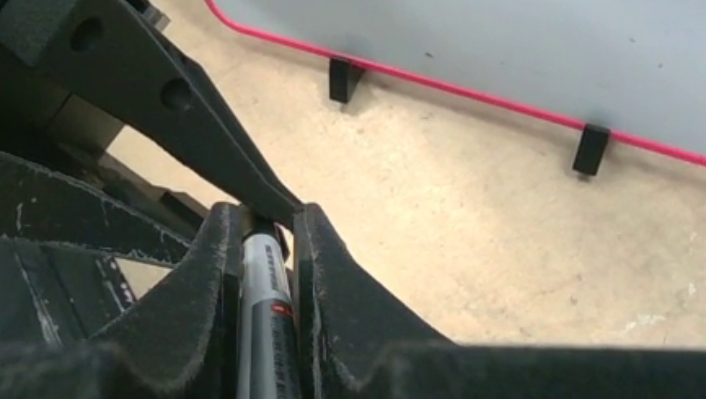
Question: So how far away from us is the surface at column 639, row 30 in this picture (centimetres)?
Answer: 32.4cm

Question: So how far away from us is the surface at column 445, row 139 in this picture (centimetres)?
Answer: 43.2cm

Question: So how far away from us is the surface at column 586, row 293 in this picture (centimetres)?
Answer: 39.0cm

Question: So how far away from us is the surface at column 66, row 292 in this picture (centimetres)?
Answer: 47.2cm

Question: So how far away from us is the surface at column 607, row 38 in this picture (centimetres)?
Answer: 33.7cm

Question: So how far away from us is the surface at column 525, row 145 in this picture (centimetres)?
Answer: 41.8cm

